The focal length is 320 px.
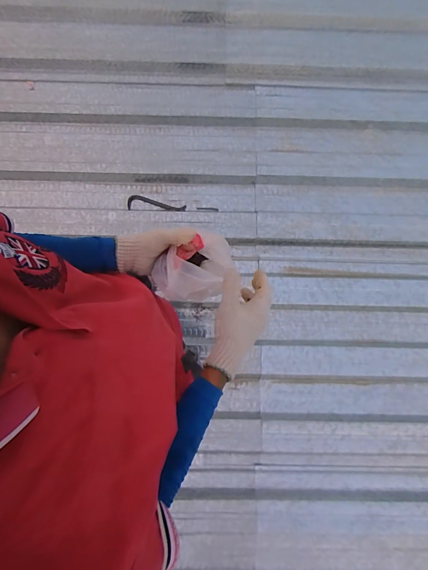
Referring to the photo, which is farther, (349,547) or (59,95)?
(59,95)

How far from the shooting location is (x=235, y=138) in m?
1.724

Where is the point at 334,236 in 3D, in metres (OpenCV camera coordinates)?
(0.596, -0.239, 1.607)

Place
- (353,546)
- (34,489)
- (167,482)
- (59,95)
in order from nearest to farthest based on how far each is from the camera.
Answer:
(34,489) < (167,482) < (353,546) < (59,95)

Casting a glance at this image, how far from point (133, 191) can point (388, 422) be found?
1.632 metres

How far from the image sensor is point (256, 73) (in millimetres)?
1823

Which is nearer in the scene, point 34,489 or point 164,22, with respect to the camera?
point 34,489

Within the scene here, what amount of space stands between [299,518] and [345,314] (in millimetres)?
913

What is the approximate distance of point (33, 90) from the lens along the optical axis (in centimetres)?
172.2

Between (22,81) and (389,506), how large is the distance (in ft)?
8.887

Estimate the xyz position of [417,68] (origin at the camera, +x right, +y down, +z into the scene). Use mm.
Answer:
(1120, -1194, 1785)

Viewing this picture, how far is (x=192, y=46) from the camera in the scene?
178.9cm

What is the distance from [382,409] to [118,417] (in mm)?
1543

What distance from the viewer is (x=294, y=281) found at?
5.058 ft

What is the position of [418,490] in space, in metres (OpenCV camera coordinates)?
(0.909, 0.911, 1.439)

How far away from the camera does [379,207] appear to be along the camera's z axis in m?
1.652

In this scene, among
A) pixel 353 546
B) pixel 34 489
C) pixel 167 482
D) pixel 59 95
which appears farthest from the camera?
pixel 59 95

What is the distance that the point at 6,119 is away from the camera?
5.507 ft

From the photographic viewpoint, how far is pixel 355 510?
54.05 inches

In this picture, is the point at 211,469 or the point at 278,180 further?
the point at 278,180

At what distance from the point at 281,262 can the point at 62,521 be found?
1479mm

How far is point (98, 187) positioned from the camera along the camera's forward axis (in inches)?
65.93

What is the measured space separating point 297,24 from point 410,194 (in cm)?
116.9
